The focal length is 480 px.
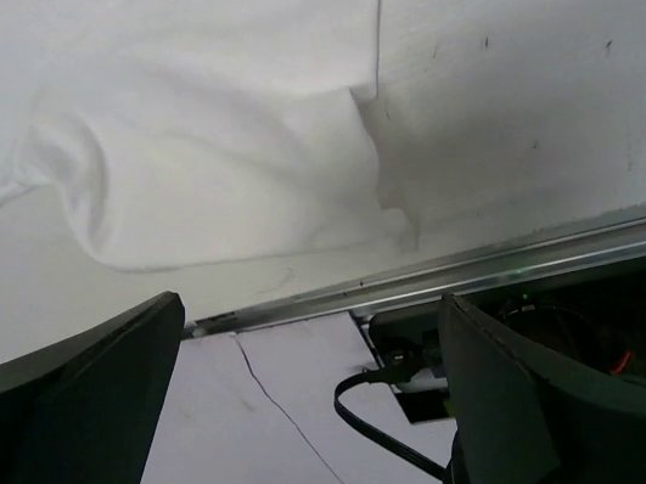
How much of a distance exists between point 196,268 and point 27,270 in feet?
0.44

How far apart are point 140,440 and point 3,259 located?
11.51 inches

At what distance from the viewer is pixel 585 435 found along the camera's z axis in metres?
0.07

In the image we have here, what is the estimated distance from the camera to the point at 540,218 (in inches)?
9.84

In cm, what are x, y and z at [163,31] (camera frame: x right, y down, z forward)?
(-7.6, -10.1, 23.0)

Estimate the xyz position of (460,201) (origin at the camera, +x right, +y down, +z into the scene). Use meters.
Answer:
(0.073, -0.022, 0.253)

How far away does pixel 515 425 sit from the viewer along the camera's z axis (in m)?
0.09

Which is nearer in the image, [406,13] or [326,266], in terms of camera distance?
[406,13]

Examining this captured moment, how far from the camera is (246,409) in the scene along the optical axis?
38.8 centimetres

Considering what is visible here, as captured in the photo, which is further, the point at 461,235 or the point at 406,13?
the point at 461,235

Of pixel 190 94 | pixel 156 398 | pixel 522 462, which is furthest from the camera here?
pixel 190 94

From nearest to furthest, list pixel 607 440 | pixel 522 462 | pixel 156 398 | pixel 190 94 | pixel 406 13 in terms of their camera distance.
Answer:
pixel 607 440
pixel 522 462
pixel 156 398
pixel 406 13
pixel 190 94

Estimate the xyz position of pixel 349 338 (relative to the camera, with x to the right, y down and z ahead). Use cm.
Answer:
(1.8, 6.6, 32.2)

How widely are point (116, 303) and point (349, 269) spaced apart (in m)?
0.18

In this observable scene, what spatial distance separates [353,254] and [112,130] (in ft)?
0.50

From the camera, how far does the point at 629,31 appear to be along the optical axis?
0.20m

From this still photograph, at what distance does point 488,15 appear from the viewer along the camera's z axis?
7.93 inches

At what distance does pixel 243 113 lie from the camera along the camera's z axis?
0.25m

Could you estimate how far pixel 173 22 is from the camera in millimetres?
227

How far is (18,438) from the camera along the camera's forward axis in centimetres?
7.2

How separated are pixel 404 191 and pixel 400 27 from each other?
8.2cm

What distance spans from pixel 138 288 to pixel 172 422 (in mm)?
153

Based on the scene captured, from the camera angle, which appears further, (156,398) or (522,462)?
(156,398)
